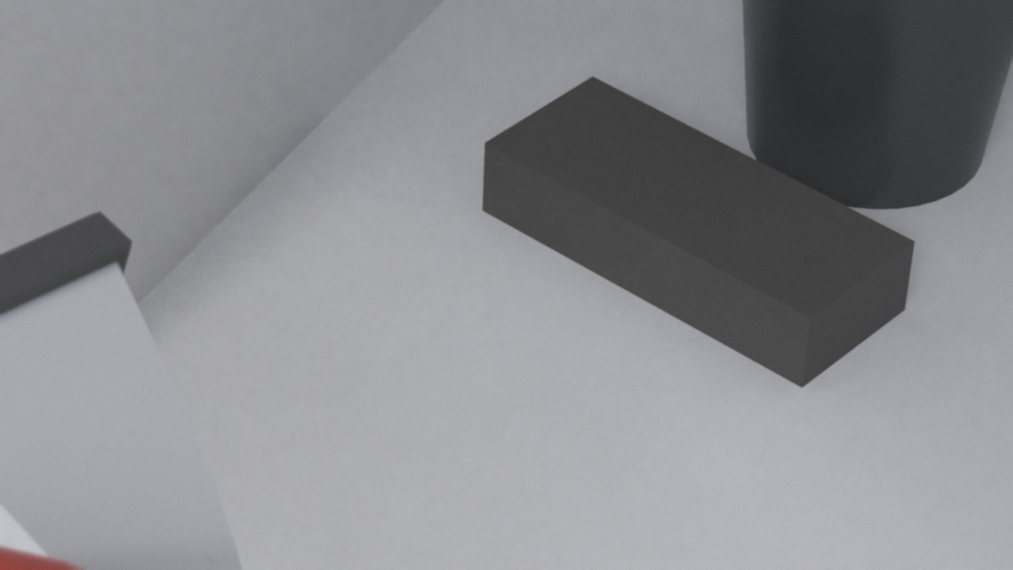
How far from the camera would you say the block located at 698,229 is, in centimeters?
68.8 cm

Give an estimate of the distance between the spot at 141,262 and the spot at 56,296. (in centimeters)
37.7 cm

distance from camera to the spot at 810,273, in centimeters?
67.6 cm

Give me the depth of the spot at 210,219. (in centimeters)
71.1 cm

